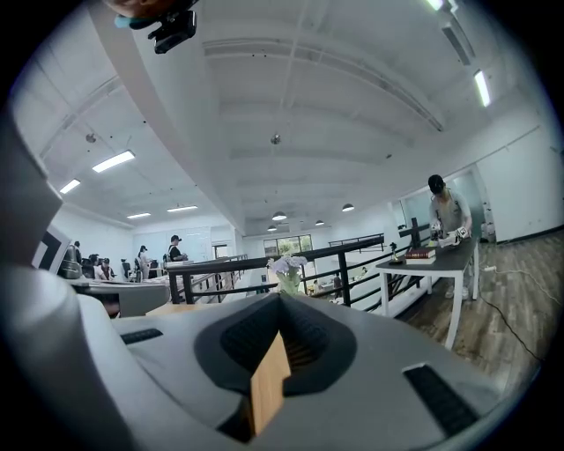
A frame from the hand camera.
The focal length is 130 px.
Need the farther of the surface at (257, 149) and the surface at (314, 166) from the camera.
The surface at (314, 166)
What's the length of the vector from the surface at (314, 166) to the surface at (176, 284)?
449 centimeters
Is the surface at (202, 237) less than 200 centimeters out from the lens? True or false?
False
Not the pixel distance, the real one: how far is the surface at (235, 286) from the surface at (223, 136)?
371 centimeters
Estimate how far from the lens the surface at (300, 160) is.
378 centimeters
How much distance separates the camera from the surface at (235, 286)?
334 centimeters
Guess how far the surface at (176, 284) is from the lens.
89 centimeters
